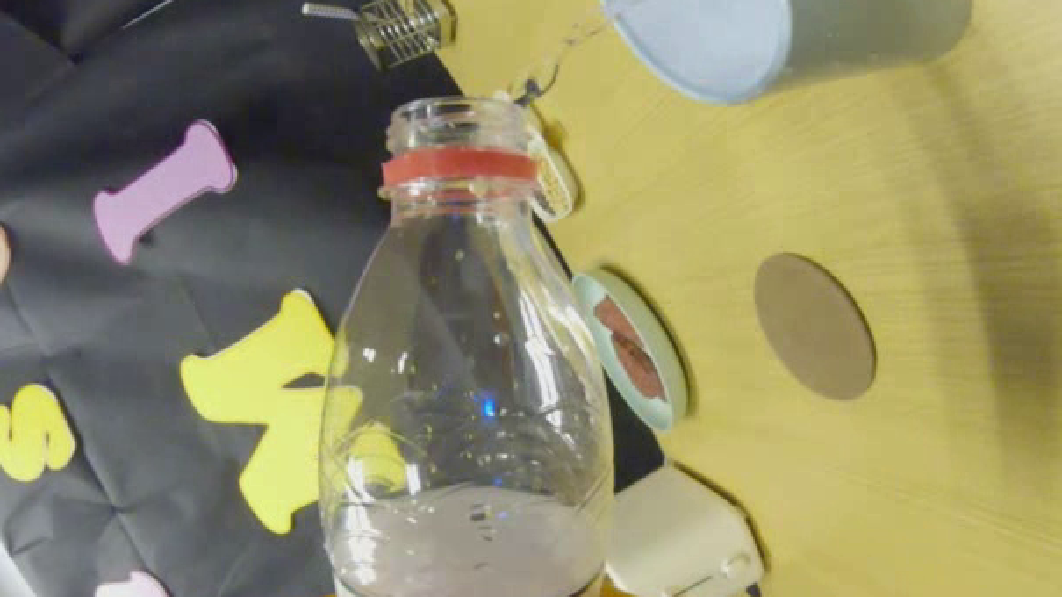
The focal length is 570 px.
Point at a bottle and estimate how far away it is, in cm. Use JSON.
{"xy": [462, 471], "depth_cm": 9.3}
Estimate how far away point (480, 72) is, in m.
0.51
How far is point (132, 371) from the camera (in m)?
0.81
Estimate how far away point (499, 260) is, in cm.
9.8
